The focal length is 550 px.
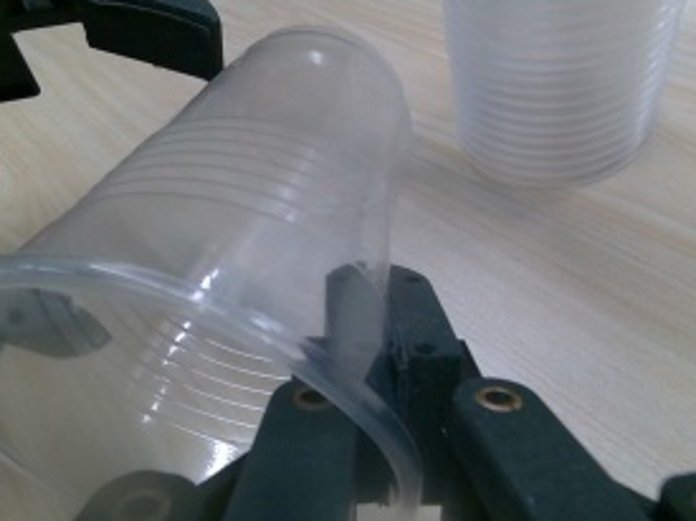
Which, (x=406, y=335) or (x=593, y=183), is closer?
(x=406, y=335)

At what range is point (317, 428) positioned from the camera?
0.064 meters

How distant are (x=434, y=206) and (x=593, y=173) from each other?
0.055 metres

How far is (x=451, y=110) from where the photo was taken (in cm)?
23.7

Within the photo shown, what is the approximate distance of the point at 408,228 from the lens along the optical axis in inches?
7.96

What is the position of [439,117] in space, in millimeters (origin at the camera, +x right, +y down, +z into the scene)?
(38, -60, 236)

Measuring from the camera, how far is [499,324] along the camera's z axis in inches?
6.71

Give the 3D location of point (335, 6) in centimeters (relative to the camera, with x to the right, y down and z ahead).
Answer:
(-0.8, -14.5, 31.7)

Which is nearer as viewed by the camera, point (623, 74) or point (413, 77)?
point (623, 74)

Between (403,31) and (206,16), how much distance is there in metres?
0.169

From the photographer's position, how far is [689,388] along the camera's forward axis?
14.7cm

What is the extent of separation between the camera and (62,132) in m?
0.306

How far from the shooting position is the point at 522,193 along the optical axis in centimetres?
20.0

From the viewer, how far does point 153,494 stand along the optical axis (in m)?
0.054

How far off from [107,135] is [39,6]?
0.166 meters

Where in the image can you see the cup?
(193, 287)

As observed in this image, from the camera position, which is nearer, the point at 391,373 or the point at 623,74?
the point at 391,373

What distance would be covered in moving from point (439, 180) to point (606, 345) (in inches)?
3.40
